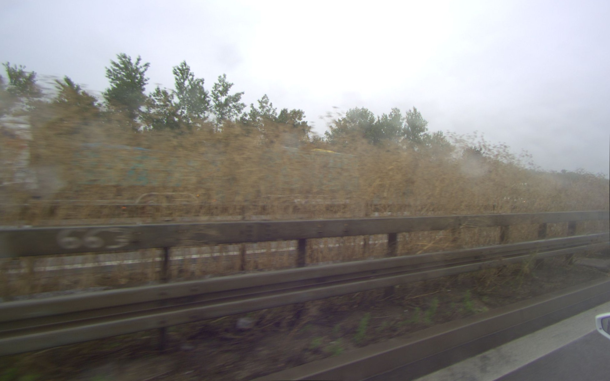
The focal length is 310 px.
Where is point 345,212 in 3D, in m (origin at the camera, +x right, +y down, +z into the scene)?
(0.53, 0.26, 4.31)

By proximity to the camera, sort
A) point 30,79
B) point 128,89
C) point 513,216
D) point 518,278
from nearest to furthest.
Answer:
1. point 30,79
2. point 128,89
3. point 513,216
4. point 518,278

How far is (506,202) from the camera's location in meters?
6.22

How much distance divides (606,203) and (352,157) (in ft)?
27.8

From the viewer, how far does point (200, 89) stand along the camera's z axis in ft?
10.6

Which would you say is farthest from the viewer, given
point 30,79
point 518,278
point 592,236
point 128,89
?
point 592,236

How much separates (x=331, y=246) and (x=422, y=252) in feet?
3.66

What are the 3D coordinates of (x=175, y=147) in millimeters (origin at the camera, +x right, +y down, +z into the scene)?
(-1347, -441, 3192)

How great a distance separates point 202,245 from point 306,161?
1433 millimetres

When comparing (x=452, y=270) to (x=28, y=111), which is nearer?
(x=28, y=111)

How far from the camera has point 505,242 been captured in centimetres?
475

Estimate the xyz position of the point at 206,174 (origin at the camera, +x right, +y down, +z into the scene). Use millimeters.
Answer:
(-996, -175, 3078)

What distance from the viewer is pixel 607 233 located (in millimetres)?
6983

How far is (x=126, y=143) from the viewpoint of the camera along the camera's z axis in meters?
2.89

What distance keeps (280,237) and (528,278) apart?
458 centimetres

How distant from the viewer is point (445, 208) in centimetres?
477

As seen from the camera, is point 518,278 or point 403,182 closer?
point 403,182

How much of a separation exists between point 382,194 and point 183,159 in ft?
9.18

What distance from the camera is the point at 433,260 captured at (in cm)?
386

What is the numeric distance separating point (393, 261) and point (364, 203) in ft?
2.37

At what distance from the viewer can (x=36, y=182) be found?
103 inches

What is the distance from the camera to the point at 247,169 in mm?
3109

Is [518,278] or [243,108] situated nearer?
[243,108]
